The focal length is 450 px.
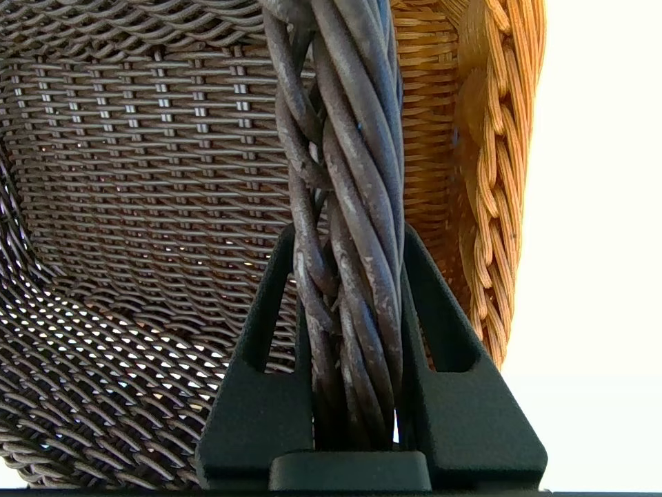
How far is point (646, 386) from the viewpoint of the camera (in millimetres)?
247

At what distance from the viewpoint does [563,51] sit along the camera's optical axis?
0.207 m

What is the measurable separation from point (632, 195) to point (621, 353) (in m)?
0.087

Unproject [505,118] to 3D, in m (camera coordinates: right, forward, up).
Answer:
(0.056, 0.148, 0.042)

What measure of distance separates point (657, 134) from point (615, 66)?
3.5 centimetres

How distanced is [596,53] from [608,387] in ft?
0.575

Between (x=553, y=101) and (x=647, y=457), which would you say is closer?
(x=553, y=101)

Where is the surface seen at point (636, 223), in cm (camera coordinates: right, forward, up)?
(14.5, 22.0, 1.2)

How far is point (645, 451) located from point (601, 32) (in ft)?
0.734

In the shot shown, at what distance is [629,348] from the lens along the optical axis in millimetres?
243

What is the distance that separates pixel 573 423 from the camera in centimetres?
27.3

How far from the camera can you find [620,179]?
8.53 inches

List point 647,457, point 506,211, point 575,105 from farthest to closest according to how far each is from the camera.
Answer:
point 647,457 → point 575,105 → point 506,211

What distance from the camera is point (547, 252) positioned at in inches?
9.56

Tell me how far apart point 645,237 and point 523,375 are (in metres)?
0.104

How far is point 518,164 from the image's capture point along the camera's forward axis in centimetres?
15.5

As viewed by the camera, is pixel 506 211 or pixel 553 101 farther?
pixel 553 101

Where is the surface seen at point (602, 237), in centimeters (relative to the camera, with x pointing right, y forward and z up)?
(13.4, 22.9, 0.6)

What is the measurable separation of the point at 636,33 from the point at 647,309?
0.130m

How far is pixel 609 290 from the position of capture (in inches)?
9.34

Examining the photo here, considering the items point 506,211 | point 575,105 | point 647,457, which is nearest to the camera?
point 506,211

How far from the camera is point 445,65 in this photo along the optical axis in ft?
0.590

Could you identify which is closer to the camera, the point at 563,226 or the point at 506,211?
the point at 506,211
